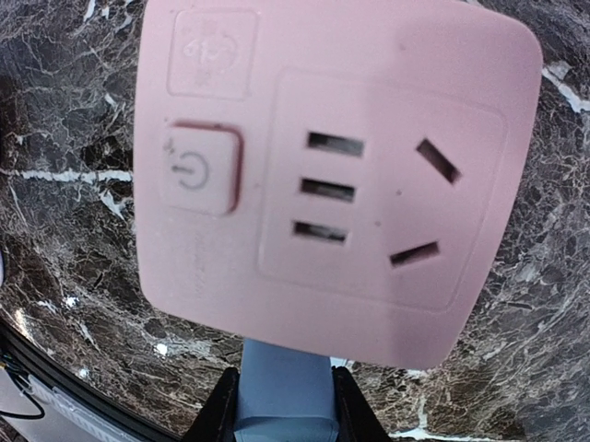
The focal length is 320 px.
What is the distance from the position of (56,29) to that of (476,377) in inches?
12.57

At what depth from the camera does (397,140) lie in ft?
0.124

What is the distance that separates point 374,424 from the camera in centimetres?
6.1

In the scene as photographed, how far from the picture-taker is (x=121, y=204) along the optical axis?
15.4cm

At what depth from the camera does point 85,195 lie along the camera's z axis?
0.518 ft

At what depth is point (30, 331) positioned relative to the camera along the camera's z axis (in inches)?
9.18

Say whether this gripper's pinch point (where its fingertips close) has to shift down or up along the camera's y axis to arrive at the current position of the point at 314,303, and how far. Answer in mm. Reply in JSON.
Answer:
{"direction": "up", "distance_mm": 39}

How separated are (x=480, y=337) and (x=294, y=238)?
0.150 m

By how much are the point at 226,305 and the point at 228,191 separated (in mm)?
20

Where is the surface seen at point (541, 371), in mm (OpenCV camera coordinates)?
(159, 94, 137)

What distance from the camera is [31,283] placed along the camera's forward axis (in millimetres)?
202

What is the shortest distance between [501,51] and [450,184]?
2.0 cm

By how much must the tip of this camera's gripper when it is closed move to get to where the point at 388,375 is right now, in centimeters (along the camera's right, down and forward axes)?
(5.7, 3.4, 6.3)

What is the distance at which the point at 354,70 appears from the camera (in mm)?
35

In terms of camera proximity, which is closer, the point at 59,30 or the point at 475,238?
the point at 475,238

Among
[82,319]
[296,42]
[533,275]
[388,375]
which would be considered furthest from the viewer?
[82,319]

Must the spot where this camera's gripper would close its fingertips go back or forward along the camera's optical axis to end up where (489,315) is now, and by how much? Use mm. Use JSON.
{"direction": "forward", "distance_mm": 39}

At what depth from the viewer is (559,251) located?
115 millimetres

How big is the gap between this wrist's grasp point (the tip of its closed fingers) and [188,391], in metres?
0.143

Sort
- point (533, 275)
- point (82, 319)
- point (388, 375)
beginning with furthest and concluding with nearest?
point (82, 319)
point (388, 375)
point (533, 275)

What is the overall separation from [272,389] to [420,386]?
127 mm

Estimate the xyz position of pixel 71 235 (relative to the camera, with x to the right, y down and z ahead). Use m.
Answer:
(-0.138, 0.009, 0.171)

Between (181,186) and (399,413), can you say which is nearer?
(181,186)

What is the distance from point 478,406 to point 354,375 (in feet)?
0.304

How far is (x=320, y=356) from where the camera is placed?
83 mm

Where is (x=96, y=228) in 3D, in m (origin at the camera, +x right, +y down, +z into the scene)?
(-0.112, 0.004, 0.164)

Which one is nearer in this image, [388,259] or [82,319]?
[388,259]
